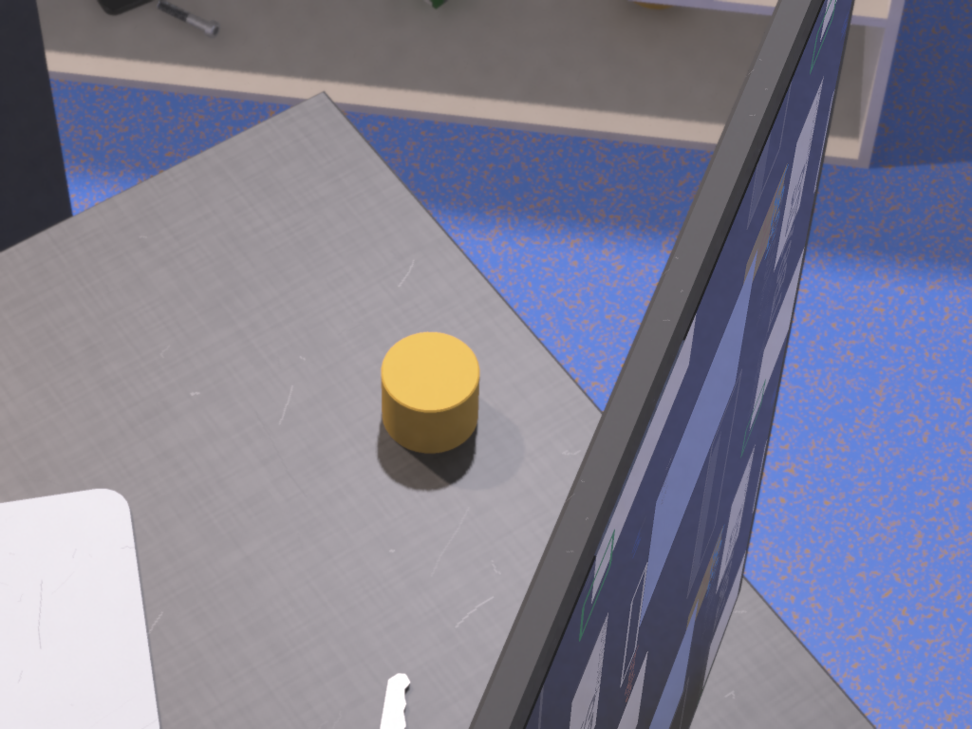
What is the true 3D distance from the surface at (856, 689) to the cylinder located at (430, 392)?
Answer:
103 centimeters
How far away from the viewer does the cylinder located at (430, 392) sit?
Answer:
102 centimeters
Estimate depth: the surface at (841, 134).
Answer:
228 centimeters
